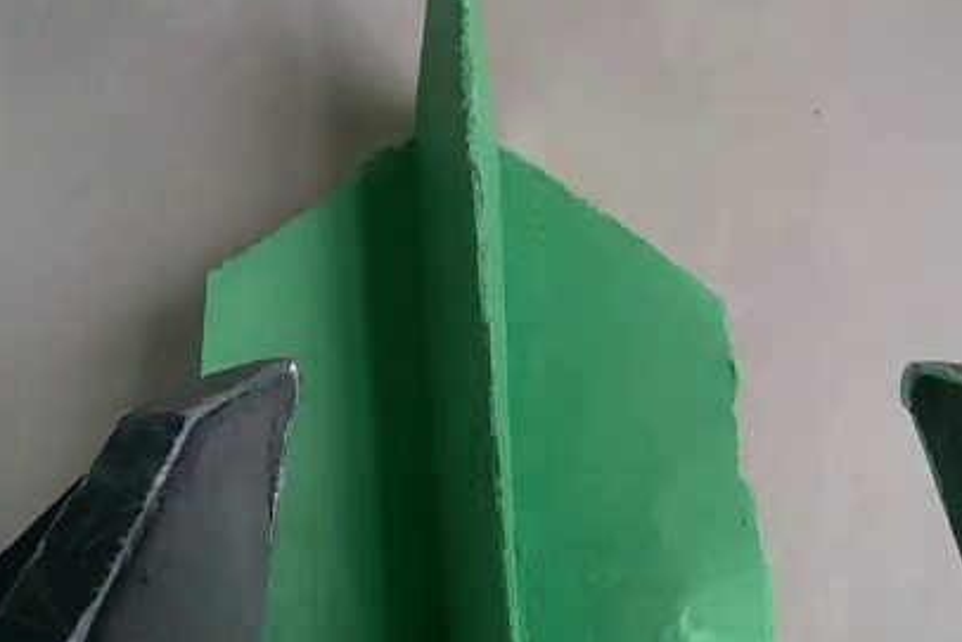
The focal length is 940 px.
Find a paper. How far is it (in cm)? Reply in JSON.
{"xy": [558, 602], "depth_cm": 13.5}
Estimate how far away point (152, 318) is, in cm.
16.5
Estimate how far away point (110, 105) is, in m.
0.17
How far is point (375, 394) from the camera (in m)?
0.15
